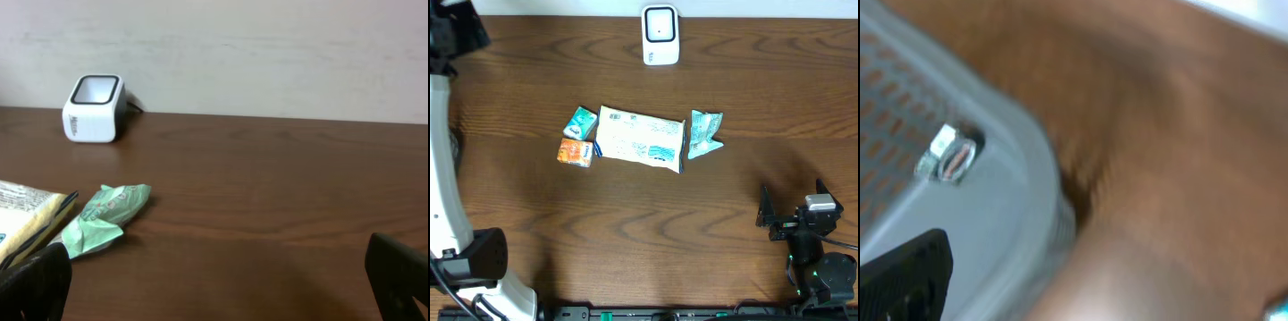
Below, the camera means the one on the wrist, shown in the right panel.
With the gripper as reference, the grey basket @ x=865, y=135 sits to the left.
